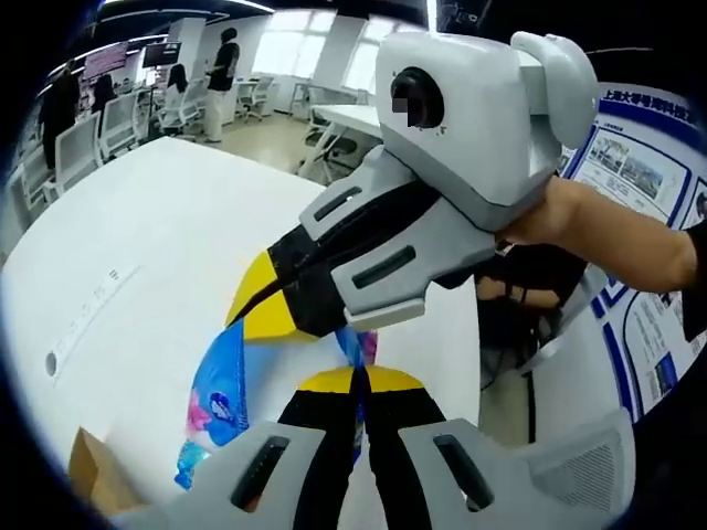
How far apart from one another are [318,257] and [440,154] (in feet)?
0.217

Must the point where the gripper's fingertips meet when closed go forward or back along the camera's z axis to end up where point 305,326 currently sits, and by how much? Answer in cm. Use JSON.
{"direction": "back", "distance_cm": 3.8}

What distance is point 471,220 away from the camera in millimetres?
82

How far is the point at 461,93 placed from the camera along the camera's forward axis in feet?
0.160

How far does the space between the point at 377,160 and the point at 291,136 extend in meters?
3.704

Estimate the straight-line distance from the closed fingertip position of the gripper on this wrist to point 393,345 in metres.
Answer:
0.204

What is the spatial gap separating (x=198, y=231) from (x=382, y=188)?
0.376 meters

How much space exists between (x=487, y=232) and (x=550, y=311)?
0.964 m

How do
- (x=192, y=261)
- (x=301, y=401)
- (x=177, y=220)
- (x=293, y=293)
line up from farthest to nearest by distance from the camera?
(x=177, y=220) > (x=192, y=261) > (x=293, y=293) > (x=301, y=401)

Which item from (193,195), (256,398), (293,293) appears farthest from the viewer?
(193,195)

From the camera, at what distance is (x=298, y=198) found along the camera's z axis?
0.496m

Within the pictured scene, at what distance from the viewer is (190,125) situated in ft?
6.750

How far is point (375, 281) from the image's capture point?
0.088 meters

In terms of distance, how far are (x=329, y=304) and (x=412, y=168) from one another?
7.1cm

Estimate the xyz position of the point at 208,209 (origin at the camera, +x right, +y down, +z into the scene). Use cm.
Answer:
(-30.4, -10.4, 38.1)

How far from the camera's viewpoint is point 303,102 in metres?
3.648

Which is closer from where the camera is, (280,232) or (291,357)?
(291,357)

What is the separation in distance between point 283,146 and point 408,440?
329.5cm

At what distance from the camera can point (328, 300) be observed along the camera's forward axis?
8.8 centimetres

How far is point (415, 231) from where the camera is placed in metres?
0.087

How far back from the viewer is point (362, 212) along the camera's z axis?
0.104 metres

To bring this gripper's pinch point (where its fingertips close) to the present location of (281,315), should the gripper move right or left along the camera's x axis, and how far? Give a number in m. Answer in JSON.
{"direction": "left", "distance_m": 0.030}

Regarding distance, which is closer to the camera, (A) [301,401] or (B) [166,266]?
(A) [301,401]

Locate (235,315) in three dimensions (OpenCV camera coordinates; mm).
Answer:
(-62, 26, 100)

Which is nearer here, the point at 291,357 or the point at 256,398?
the point at 256,398

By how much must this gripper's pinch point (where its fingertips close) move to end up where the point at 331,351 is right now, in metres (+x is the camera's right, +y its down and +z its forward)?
(-0.035, 0.062, 0.152)

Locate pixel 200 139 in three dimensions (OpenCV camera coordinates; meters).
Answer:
(-2.150, -1.629, 2.235)
